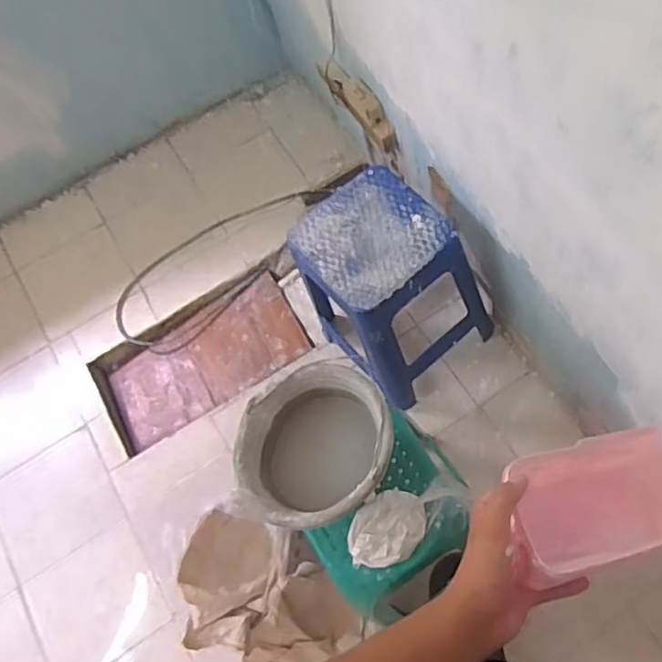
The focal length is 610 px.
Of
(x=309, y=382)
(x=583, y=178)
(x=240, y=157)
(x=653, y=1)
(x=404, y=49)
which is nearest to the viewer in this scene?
(x=653, y=1)

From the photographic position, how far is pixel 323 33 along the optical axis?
5.331 feet

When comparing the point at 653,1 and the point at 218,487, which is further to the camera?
the point at 218,487

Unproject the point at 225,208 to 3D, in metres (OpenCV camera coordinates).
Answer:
(-0.301, -0.382, 2.115)

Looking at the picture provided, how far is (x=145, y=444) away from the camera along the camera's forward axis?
180.5 centimetres

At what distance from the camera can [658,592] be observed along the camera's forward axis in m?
1.234

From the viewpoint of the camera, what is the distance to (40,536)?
1750mm

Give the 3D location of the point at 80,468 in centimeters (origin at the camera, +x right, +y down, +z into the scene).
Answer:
(-63.3, 37.7, 181.8)

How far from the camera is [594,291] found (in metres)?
0.981

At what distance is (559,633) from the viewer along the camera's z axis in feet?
4.196

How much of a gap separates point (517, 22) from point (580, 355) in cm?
68.1

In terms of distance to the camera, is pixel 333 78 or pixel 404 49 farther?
pixel 333 78

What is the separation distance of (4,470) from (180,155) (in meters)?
1.092

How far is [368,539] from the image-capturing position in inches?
39.92

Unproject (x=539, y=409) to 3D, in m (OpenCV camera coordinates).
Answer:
(0.563, 0.210, 1.535)

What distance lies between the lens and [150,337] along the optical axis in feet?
6.462

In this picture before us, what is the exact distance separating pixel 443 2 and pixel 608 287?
498 millimetres

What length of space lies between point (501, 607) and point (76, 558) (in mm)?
1488

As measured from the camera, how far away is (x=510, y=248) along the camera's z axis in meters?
1.235

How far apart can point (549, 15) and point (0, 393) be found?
187.5 cm

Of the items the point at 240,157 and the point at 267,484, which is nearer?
the point at 267,484

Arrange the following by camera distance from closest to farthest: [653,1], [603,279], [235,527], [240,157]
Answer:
[653,1]
[603,279]
[235,527]
[240,157]

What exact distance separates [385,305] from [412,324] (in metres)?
0.478
